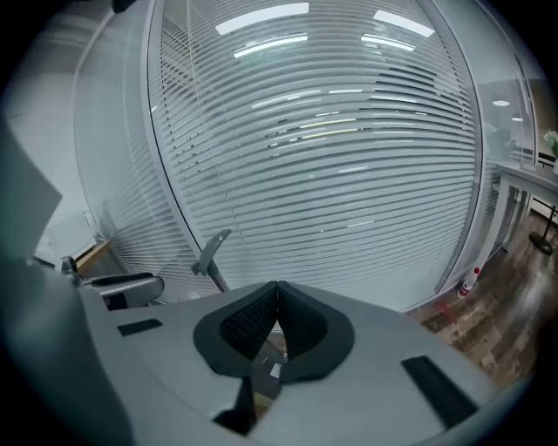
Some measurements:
sensor-to-spot at pixel 357,180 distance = 260 millimeters.
the spot at pixel 192,130 camera distance = 246 millimeters.
dist the spot at pixel 302,113 to the spot at pixel 248,162 = 152 millimeters.
